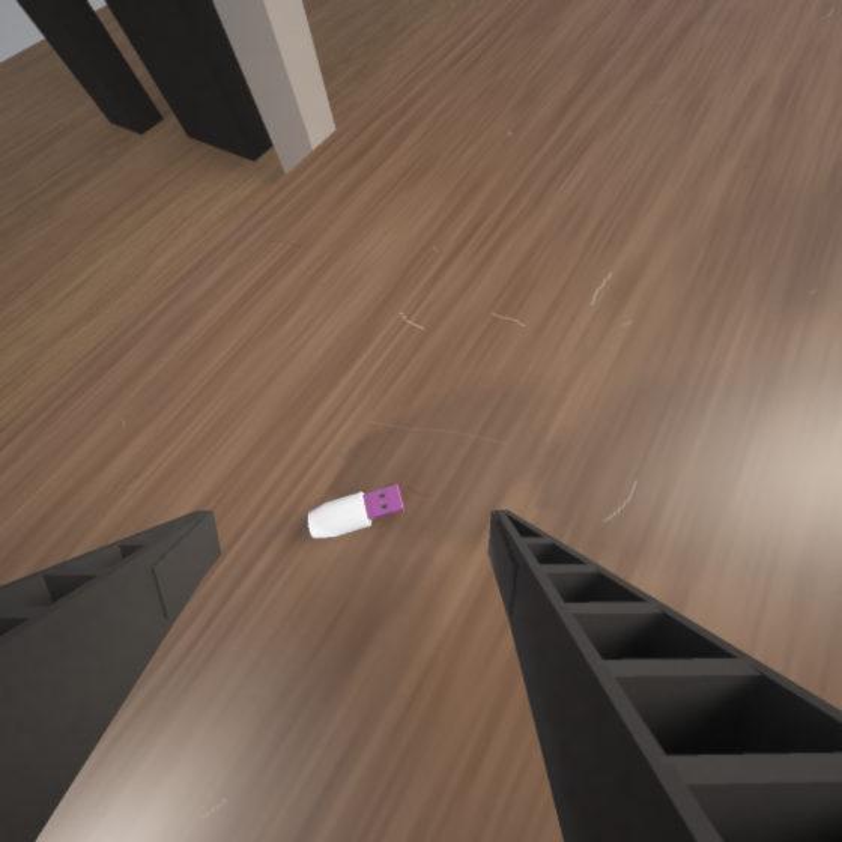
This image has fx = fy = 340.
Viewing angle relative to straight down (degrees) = 23
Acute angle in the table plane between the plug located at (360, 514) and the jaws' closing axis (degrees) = 16
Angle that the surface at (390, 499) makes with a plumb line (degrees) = 89
